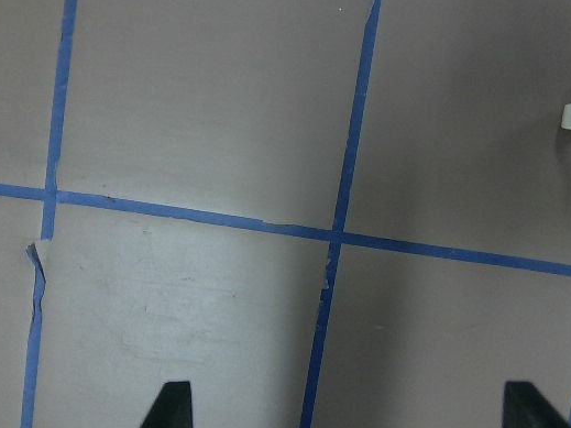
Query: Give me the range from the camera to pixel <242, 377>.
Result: 45.4 centimetres.
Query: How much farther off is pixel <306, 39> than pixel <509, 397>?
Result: Depth difference is 27.9 centimetres.
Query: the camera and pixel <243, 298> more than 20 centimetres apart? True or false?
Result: true
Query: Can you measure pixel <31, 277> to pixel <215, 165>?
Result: Straight line: 18.4 centimetres.
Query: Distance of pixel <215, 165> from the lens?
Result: Approximately 43.1 centimetres.
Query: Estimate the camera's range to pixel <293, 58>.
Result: It's roughly 42.0 centimetres from the lens.
